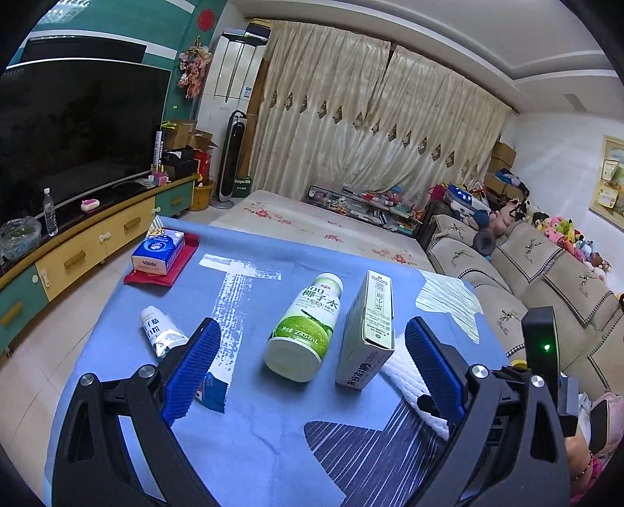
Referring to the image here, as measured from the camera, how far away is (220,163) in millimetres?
2095

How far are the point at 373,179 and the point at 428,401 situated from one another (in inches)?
107.63

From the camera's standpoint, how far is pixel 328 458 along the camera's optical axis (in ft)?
0.466

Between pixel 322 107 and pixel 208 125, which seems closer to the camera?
pixel 208 125

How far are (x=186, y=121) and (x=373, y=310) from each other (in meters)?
2.226

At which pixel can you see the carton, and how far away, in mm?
(366,331), 187 mm

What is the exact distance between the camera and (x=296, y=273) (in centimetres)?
34.7

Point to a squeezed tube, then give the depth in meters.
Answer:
(159, 331), 0.182 meters

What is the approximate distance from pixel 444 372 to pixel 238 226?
1.617 meters

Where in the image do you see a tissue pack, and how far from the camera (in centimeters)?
[158,249], 25.9 centimeters

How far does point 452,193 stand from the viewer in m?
2.044

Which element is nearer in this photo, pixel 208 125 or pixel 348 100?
pixel 208 125

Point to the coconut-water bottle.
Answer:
(305, 327)

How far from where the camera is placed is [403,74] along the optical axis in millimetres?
1924

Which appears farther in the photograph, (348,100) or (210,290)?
(348,100)

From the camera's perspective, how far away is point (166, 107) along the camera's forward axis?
4.979 ft

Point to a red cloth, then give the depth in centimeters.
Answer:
(172,268), 27.5 centimeters

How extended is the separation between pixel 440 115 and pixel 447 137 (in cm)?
27.7

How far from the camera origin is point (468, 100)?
1.874m

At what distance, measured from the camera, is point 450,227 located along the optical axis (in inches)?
73.68

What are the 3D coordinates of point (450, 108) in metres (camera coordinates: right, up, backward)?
(1.601, 1.705, -1.996)

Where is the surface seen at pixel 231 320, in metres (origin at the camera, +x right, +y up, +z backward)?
(-0.085, -0.069, -0.246)

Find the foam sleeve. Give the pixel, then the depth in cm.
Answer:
(409,374), 23.5 cm
